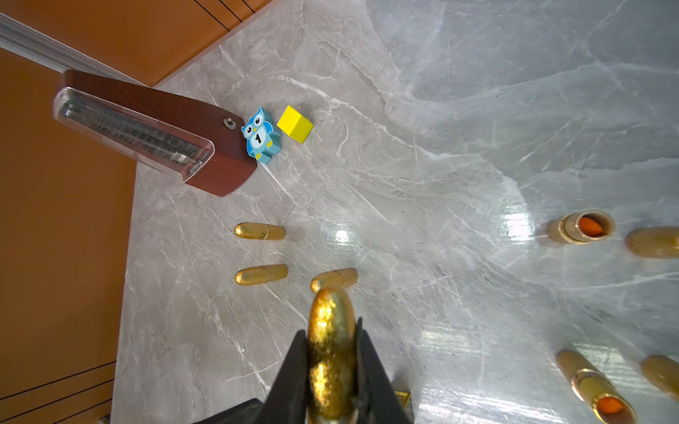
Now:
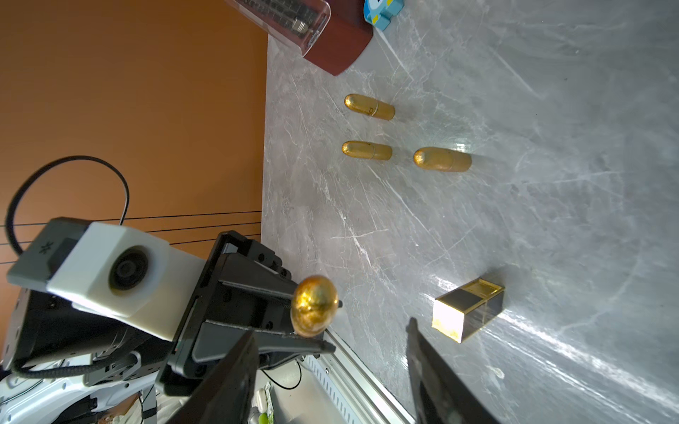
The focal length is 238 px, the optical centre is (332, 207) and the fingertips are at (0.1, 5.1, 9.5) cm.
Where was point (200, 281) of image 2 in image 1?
out of view
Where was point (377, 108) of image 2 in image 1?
[268, 232]
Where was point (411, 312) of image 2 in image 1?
out of view
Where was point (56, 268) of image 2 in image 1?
out of view
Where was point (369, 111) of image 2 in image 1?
[260, 236]
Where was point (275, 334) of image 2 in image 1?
out of view
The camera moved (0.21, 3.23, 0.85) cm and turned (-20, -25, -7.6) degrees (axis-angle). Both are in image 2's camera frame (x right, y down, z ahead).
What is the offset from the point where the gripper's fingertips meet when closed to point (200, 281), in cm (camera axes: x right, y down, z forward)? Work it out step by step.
In image 1: out of view, so can't triangulate
Depth by eye ~ 16.8 cm
Right of the camera ~ -9.3 cm
Down from the camera ~ 4.9 cm
From the fingertips = (right, down, depth) - fingertips = (-9.3, 4.9, 16.8) - (0.1, 5.1, 9.5) = (-9.4, -0.2, 7.3) cm
Between the fingers? no
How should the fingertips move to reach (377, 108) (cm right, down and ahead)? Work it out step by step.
In image 1: (268, 232)
Lens distortion: small, but non-square pixels can throw off triangulation
Depth by eye ~ 28.4 cm
Right of the camera ~ 5.4 cm
Down from the camera ~ -11.0 cm
From the fingertips = (right, down, depth) - fingertips = (5.4, -11.0, 28.4) - (0.1, 5.1, 9.5) = (5.3, -16.1, 18.9) cm
Between the fingers? no
